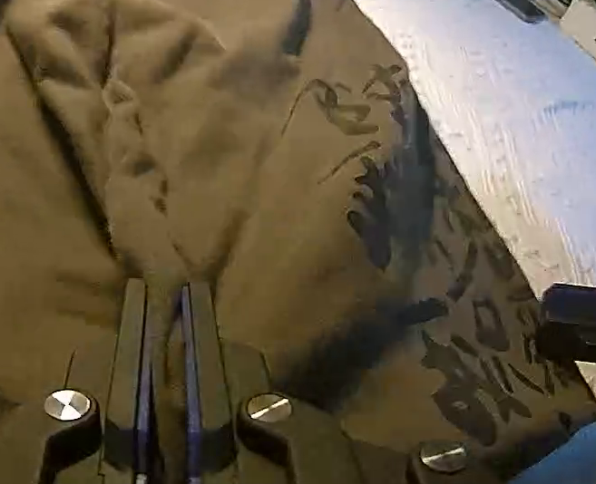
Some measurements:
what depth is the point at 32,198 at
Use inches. 7.2
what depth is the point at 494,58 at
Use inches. 18.4
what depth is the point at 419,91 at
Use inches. 14.8
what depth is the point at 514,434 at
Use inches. 7.5
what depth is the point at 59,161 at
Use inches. 7.8
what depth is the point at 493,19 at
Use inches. 21.1
